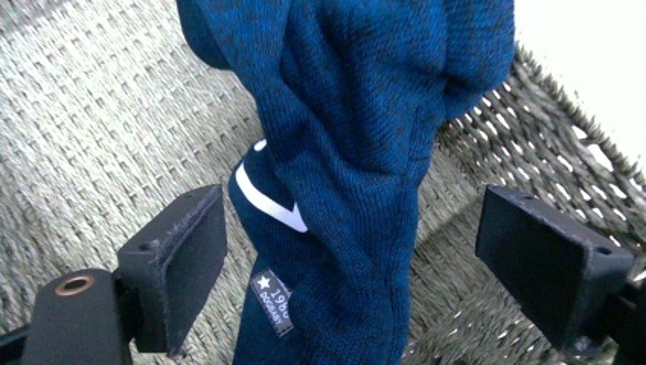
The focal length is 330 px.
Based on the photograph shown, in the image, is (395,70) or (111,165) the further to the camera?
(111,165)

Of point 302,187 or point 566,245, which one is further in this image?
point 302,187

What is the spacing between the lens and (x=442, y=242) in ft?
0.717

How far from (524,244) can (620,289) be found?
0.019m

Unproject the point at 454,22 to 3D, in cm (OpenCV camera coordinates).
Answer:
(4.1, -4.9, 10.0)

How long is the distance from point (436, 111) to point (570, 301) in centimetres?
7.2

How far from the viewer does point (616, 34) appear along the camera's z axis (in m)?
0.250

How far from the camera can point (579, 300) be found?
6.5cm

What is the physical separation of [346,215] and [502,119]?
0.096 m

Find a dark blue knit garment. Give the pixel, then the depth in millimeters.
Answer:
(358, 152), 116 millimeters

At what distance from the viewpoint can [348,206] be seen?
0.395 ft

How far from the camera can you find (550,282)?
0.072 m

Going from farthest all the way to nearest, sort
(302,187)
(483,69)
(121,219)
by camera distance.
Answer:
(121,219) → (302,187) → (483,69)

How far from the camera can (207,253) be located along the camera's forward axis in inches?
3.31

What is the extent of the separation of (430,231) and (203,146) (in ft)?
0.546

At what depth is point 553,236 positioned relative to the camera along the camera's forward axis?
7.1 centimetres

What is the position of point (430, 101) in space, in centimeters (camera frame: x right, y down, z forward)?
(3.8, -2.8, 11.4)

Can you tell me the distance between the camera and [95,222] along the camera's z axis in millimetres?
222
